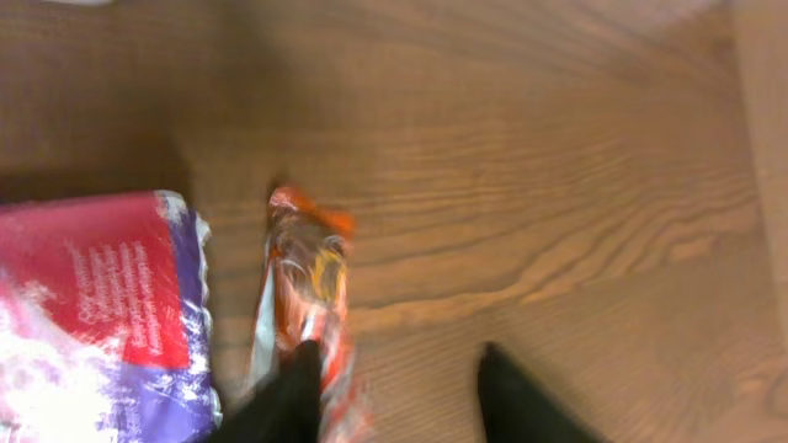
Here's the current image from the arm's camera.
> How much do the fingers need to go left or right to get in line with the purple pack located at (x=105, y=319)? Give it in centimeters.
Left by 9.1 centimeters.
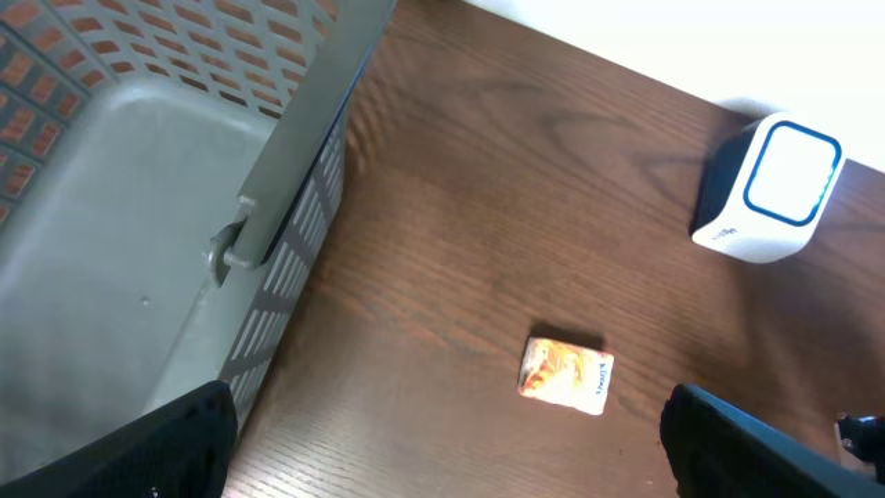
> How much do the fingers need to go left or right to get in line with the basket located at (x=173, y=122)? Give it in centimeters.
Left by 24.9 centimeters.
